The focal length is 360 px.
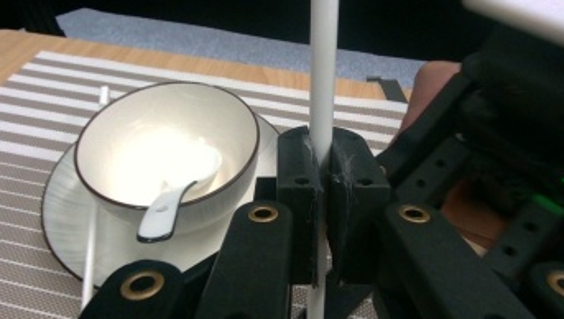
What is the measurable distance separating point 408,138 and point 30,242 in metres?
0.27

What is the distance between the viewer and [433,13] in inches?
43.44

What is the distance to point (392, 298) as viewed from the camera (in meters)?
0.07

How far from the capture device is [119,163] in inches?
9.85

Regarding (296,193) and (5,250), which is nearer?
(296,193)

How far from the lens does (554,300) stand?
5.4cm

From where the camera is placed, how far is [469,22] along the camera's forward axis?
3.625 feet

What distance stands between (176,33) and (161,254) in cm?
147.1

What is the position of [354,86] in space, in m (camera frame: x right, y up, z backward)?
(0.081, 0.082, -0.396)

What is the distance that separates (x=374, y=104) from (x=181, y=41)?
131.2 centimetres

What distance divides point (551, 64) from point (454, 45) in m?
1.23

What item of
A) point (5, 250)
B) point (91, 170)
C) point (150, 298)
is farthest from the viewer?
point (5, 250)

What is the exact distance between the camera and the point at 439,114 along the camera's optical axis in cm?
13.4

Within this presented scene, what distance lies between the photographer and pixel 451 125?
0.14 metres

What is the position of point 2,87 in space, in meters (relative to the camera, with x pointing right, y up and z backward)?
(-0.293, 0.075, -0.371)

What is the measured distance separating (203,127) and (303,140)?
0.18 meters

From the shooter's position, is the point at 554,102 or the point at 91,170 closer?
the point at 554,102

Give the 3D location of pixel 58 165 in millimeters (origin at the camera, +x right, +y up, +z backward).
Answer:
(-166, -4, -265)

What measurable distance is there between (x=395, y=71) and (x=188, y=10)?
2.638 ft

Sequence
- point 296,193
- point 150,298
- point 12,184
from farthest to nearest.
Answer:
point 12,184
point 296,193
point 150,298

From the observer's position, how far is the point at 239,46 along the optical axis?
1.49 m

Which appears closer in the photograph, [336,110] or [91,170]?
[91,170]

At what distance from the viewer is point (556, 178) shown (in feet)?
0.37
